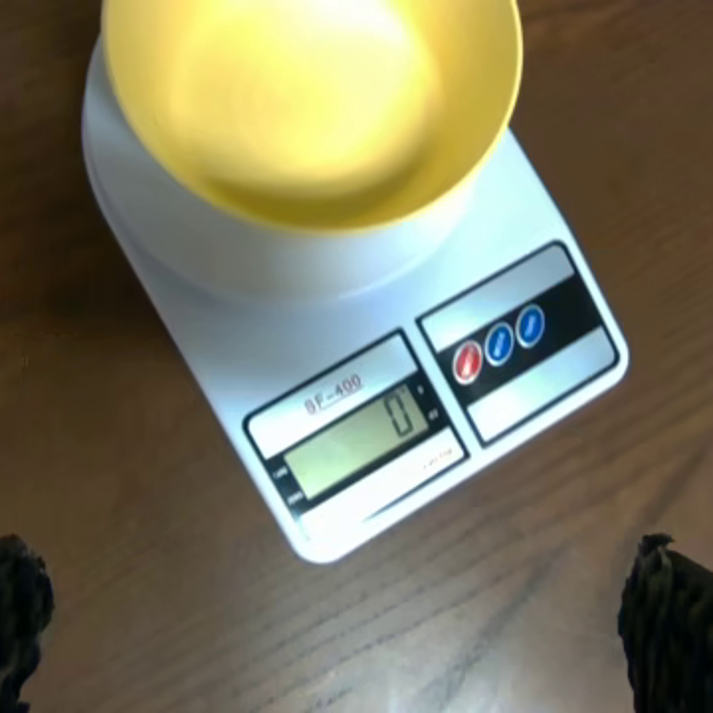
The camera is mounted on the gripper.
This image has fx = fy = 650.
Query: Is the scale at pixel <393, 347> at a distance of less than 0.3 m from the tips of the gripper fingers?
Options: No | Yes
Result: Yes
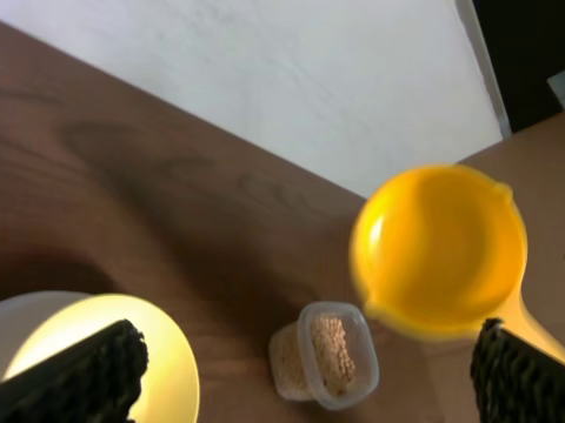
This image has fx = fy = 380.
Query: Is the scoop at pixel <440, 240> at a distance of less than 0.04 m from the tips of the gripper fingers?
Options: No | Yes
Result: No
